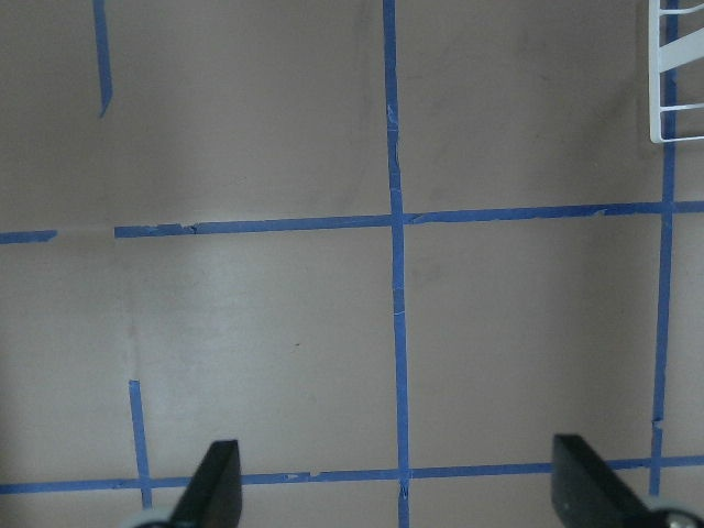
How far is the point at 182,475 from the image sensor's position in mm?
485

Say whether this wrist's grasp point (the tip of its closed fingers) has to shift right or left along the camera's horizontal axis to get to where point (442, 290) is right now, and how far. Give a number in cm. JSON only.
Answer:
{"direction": "right", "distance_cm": 6.7}

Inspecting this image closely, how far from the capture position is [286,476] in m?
0.484

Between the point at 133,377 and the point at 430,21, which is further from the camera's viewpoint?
the point at 133,377

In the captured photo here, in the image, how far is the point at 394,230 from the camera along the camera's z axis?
45.1cm

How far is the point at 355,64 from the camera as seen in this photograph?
0.432 metres

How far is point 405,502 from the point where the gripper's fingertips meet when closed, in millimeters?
370

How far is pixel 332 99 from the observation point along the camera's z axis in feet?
1.431

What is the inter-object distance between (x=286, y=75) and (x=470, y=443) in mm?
370

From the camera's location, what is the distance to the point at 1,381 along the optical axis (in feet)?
1.551

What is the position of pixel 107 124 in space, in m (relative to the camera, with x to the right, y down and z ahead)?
(-0.213, -0.120, 0.440)

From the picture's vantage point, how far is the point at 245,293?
18.11 inches

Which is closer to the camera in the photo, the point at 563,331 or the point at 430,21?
the point at 430,21

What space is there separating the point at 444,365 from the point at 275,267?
0.584 feet

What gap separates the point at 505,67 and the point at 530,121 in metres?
0.050

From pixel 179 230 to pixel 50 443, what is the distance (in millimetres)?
242

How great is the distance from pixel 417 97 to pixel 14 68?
345mm

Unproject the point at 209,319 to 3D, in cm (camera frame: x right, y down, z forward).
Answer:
(-13.1, 5.0, 46.4)

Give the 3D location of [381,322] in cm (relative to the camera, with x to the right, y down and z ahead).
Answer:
(2.4, 5.3, 46.3)

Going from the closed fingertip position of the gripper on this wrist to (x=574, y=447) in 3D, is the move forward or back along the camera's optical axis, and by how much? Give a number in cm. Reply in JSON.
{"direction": "back", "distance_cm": 2.6}

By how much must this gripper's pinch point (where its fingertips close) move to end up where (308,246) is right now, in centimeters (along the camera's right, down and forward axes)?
(-5.2, -7.3, 29.4)

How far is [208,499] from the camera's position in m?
0.115

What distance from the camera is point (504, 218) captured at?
1.474ft

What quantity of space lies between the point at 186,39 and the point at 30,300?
272mm

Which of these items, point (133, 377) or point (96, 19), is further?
point (133, 377)
